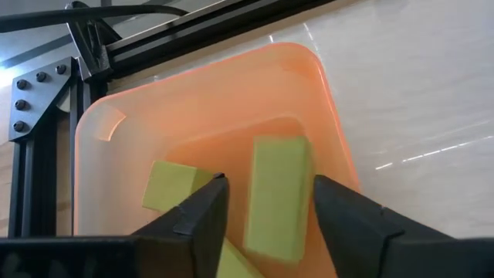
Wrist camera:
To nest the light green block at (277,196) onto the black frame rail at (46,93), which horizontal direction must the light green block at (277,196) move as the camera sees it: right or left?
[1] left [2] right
[1] left
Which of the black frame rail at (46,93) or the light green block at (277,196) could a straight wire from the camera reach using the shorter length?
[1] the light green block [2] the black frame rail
[1] the light green block
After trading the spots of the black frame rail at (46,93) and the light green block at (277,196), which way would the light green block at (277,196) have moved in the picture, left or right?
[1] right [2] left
[2] left
